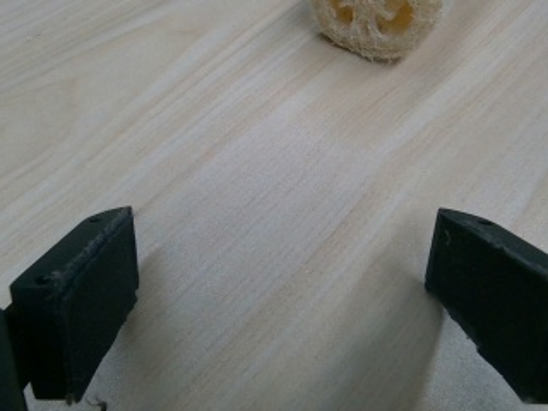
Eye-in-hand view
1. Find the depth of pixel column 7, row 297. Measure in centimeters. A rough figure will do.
It's roughly 9 cm from the lens.
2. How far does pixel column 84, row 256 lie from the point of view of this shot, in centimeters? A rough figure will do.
It's roughly 7 cm from the lens.
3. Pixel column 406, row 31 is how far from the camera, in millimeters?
It's about 129 mm away.
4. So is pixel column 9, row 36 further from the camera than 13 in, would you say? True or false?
False
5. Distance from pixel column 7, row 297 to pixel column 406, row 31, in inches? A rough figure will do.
About 6 in apart.
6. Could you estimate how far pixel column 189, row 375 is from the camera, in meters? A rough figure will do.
Pixel column 189, row 375 sits about 0.09 m away.
